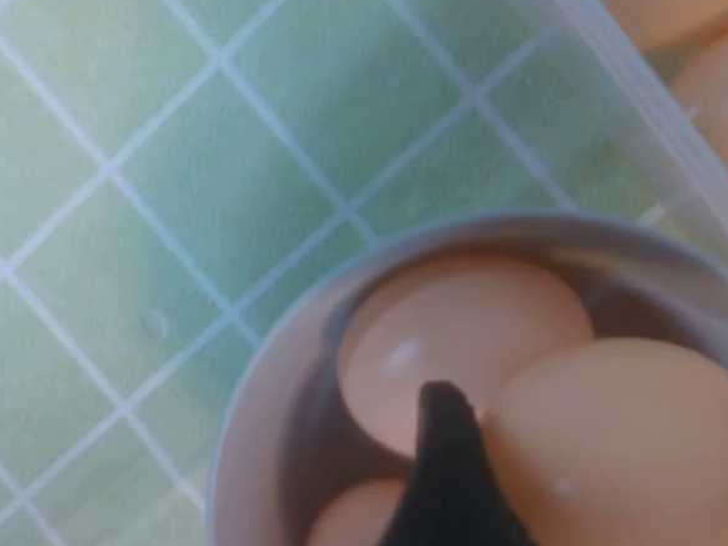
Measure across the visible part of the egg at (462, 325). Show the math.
Actual size ~ 5.0 cm
Opposite edges: (345, 402), (546, 271)
Size in pixels = sqrt((546 - 345)**2 + (402 - 271)**2) = 240 px
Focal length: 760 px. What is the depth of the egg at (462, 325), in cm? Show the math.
Depth = focal length * actual size / size in pixels = 760 * 5.0 / 240 = 15.8 cm
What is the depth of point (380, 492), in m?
0.166
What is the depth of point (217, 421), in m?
0.203
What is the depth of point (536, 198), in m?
0.182
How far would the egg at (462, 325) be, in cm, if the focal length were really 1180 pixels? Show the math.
Depth = focal length * actual size / size in pixels = 1180 * 5.0 / 240 = 24.6 cm
